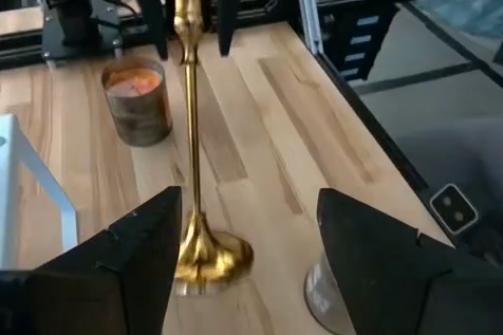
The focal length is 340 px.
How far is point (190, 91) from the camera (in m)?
0.186
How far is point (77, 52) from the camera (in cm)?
55.0
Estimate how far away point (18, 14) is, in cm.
64.4
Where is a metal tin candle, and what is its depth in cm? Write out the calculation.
Position in the image: (132, 77)
Endpoints: (129, 56), (144, 145)
Span in the image = sqrt((144 - 129)^2 + (145 - 56)^2) = 90 px
Actual span ≈ 11.6 cm
Distance = focal length * actual span / span in the image = 340 * 11.6 / 90 = 43.8 cm
